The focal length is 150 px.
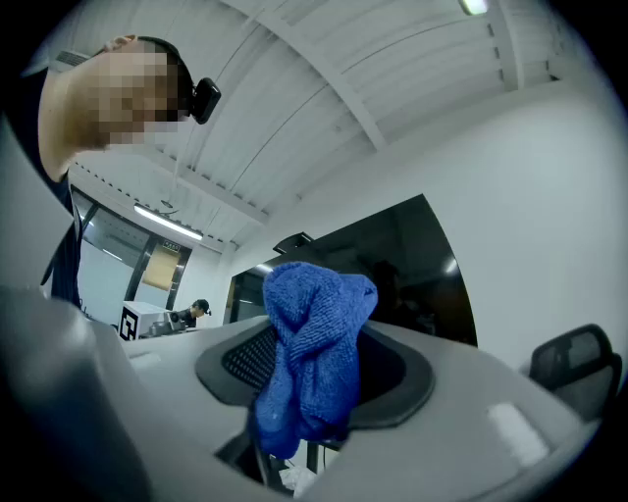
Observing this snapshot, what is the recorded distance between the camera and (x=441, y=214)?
0.662m

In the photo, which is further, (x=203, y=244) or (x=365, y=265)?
(x=203, y=244)

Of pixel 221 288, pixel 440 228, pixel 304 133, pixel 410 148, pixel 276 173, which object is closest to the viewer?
pixel 440 228

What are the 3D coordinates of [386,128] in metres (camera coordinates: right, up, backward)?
(0.655, 1.110, -1.104)

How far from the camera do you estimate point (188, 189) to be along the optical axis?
1.692 meters

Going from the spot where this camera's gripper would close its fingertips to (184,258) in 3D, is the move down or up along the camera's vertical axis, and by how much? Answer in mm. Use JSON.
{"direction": "down", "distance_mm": 185}

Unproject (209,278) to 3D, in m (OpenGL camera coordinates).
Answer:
(-2.186, -0.656, -2.634)

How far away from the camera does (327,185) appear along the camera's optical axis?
151.1 centimetres

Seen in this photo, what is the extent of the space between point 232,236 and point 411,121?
327.3 centimetres

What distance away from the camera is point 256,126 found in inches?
43.92

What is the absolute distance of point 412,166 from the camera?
882 millimetres

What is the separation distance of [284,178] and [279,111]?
0.756 m

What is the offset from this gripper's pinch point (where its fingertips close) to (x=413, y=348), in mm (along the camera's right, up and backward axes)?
(52, 6, 53)

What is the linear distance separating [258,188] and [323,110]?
1.192 m

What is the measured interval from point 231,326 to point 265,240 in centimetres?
205.5

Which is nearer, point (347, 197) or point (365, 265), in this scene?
point (365, 265)

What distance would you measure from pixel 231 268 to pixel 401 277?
118.11 inches

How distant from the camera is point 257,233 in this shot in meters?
2.318

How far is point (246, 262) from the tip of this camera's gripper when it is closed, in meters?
2.367

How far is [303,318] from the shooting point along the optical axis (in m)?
0.079

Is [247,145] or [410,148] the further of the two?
[247,145]

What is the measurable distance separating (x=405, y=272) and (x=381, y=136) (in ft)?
4.191

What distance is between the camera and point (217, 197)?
5.382ft

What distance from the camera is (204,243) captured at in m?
2.669

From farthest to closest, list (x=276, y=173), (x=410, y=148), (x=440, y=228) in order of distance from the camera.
1. (x=276, y=173)
2. (x=410, y=148)
3. (x=440, y=228)

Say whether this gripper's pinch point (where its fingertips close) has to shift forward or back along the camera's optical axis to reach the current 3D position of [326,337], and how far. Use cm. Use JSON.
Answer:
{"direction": "back", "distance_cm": 3.7}

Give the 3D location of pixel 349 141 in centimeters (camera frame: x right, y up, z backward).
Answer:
(32.7, 103.1, -126.0)
